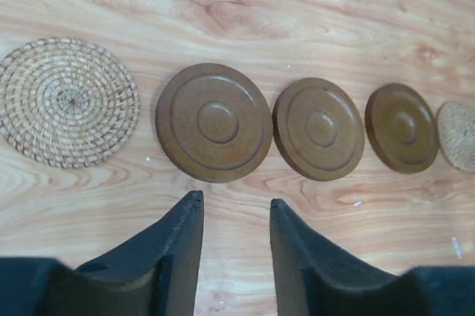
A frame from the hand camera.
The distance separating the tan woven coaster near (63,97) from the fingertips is 198 mm.
